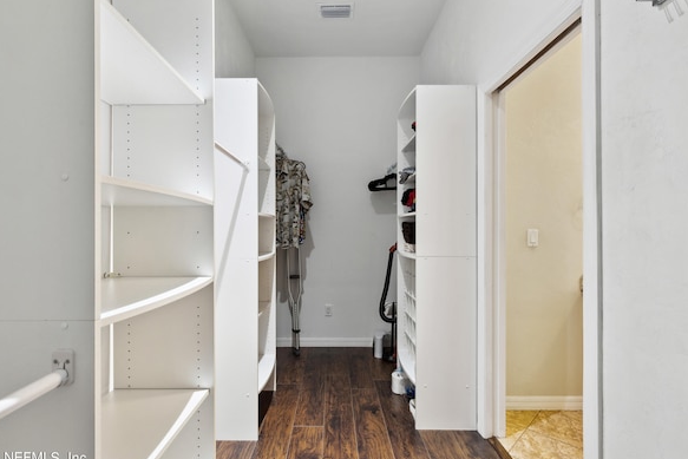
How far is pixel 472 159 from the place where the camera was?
225 cm

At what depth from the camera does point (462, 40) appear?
99.9 inches

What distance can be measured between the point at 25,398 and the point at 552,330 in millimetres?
2647

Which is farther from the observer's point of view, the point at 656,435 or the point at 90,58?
the point at 656,435

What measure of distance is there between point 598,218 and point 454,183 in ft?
3.38

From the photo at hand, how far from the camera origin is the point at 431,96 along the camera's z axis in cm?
225

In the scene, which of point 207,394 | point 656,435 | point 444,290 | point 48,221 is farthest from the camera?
point 444,290

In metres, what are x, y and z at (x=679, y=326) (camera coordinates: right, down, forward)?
(0.82, 0.24, 0.98)

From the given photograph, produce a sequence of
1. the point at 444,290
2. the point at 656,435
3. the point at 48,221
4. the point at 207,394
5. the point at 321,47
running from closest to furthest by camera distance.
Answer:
the point at 48,221 < the point at 656,435 < the point at 207,394 < the point at 444,290 < the point at 321,47

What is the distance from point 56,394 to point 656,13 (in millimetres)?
1616

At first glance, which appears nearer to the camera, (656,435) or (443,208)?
(656,435)

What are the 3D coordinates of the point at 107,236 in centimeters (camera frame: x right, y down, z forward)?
(-82, 2, 134)

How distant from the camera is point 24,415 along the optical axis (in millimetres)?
697

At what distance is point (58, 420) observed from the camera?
0.70 meters

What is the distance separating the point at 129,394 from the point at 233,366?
2.97ft

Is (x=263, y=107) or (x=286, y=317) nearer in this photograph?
(x=263, y=107)

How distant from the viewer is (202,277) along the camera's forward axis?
129 cm

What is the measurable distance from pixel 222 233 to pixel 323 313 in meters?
1.89

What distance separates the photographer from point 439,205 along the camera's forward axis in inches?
88.8

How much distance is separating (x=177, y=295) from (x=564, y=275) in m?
2.34

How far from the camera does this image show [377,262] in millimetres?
3796

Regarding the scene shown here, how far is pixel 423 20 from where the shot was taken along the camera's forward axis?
10.3 feet

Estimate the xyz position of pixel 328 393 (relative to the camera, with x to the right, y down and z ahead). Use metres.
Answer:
(-0.11, 1.14, 2.72)
